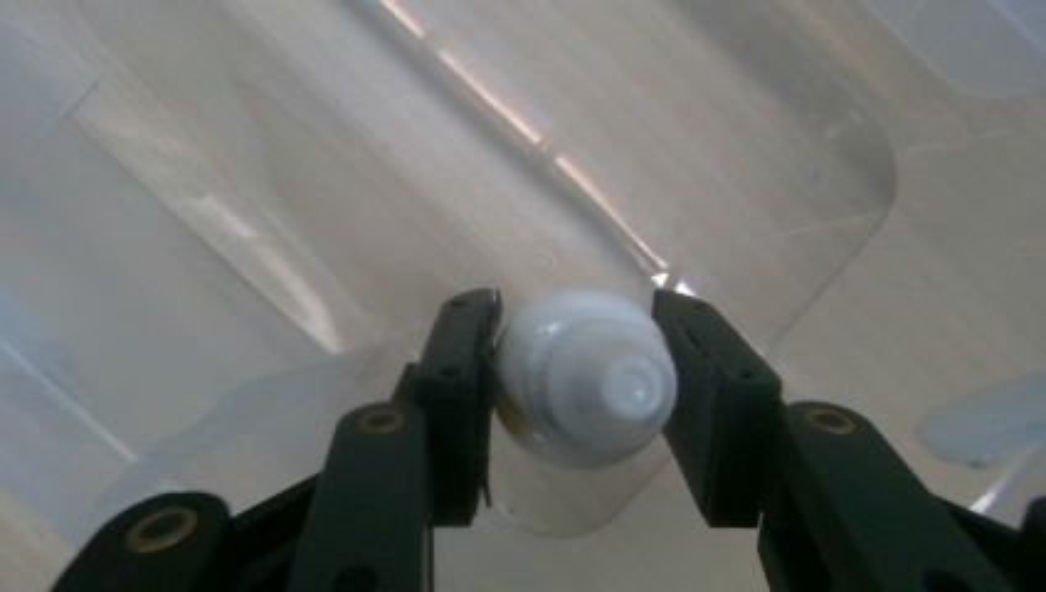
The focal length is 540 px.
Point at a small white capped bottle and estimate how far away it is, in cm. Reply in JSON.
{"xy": [588, 390], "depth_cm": 7.4}
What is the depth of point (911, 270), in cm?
17.5
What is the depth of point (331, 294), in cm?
16.9
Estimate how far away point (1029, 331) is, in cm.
17.6
